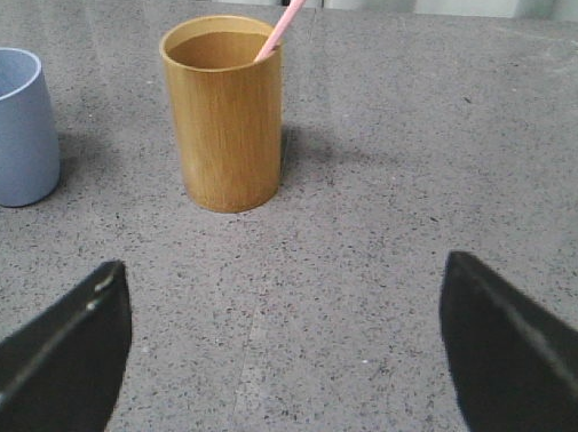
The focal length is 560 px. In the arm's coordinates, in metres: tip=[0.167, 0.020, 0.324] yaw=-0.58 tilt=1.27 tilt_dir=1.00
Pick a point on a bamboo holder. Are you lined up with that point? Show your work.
Bamboo holder: at (224, 112)
Where the gripper would land if it went straight down: below the picture
Gap right in the picture ≈ -0.049 m
Gap up in the picture ≈ 0.232 m
Picture right, in the arm's axes = (cos(yaw), sin(yaw)) = (cos(-0.58), sin(-0.58)) = (0.836, -0.548)
Picture up, in the arm's axes = (-sin(yaw), cos(yaw)) = (0.548, 0.836)
Move = gap right × picture right + gap up × picture up = -0.049 × (0.836, -0.548) + 0.232 × (0.548, 0.836) = (0.086, 0.221) m
Goal = tip + move = (0.167, 0.020) + (0.086, 0.221) = (0.253, 0.241) m
Length of the move = √(0.086² + 0.221²) = 0.237 m
Lined up (within 0.02 m)? 0.237 ≥ 0.02, so no
